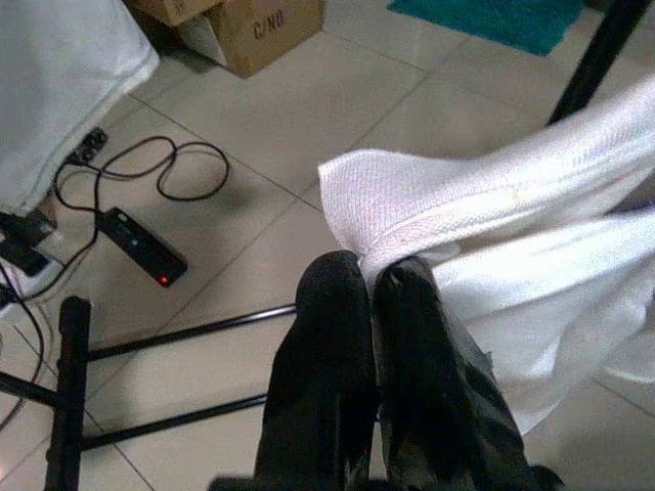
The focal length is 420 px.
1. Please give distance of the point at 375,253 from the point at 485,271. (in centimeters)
About 3.2 cm, straight-line.
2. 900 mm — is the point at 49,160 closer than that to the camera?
Yes
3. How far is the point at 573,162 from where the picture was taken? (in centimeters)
I'd say 8.3 cm.
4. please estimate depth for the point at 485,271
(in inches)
I'd say 3.8 in.
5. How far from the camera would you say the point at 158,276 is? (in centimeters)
Somewhere near 81.3 cm.
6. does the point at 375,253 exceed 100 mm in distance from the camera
No
